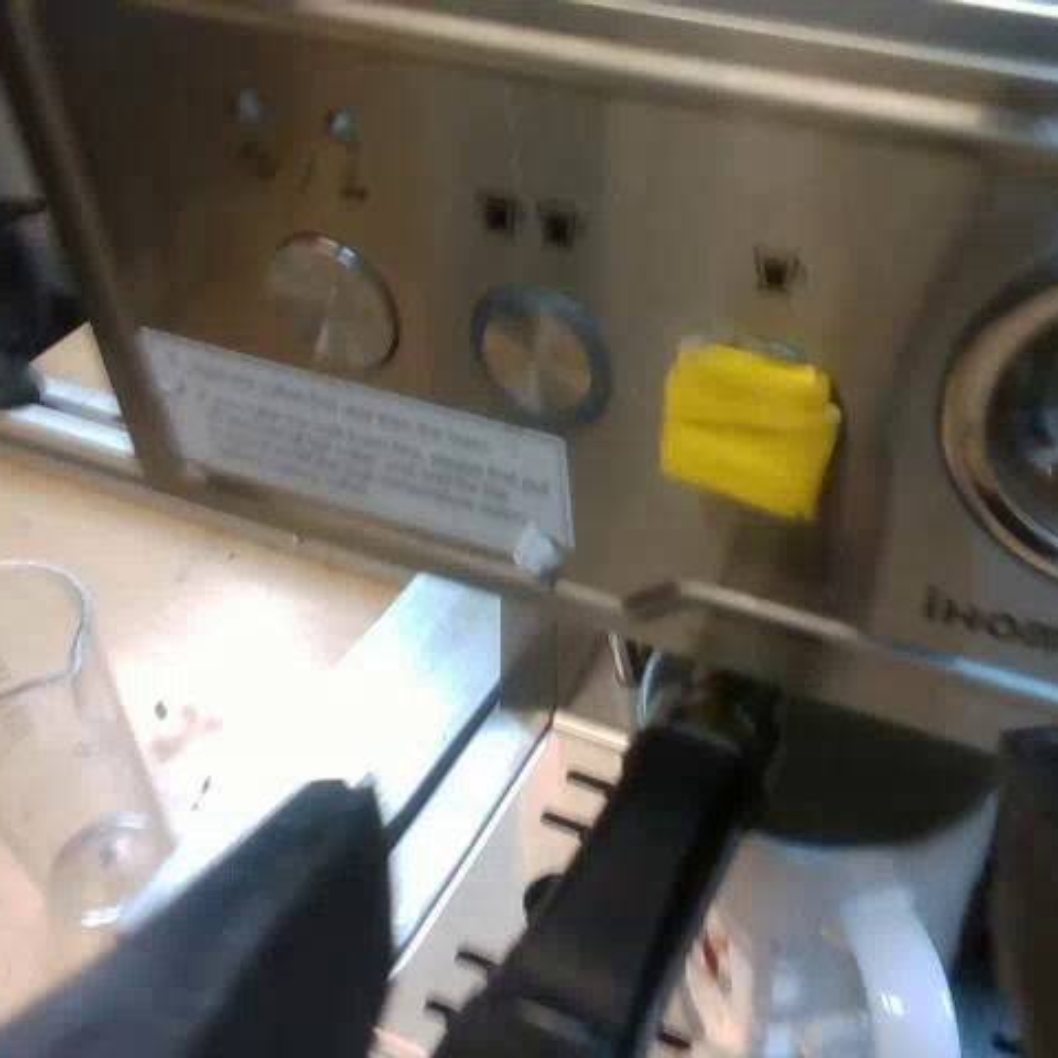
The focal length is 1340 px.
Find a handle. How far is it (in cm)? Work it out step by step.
Location: (580, 986)
Edge pixels: (576, 859), (692, 934)
Apparent span = √((692 - 576)² + (934 - 859)²) = 138 px
Real span ≈ 2.1 cm
Depth = focal length · real span / apparent span = 1340 · 2.1 / 138 = 20.4 cm
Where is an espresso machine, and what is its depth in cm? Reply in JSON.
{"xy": [408, 254], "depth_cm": 17.3}
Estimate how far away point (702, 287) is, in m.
0.16
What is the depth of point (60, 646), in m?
0.39
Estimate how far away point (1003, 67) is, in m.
0.13
